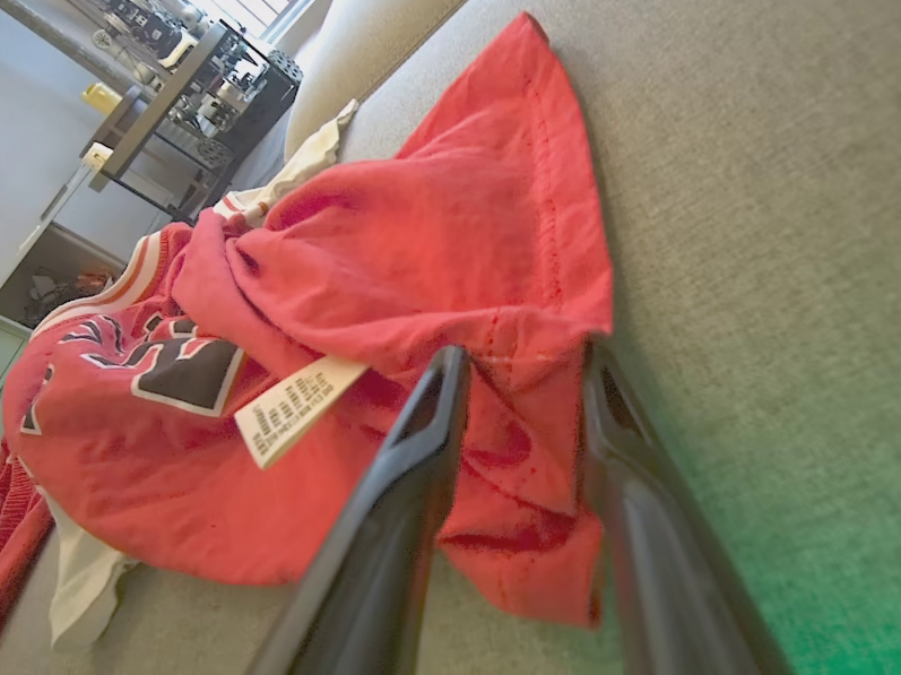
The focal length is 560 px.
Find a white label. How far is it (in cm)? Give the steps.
Position in the image: (278, 416)
Edge pixels: (247, 443), (345, 359)
Span in pixels = √((345 - 247)² + (443 - 359)²) = 129 px
Actual span ≈ 2.7 cm
Distance = focal length · actual span / span in pixels = 560 · 2.7 / 129 = 11.7 cm
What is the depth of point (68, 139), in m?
2.811
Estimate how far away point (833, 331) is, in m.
0.093
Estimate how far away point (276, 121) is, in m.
2.668
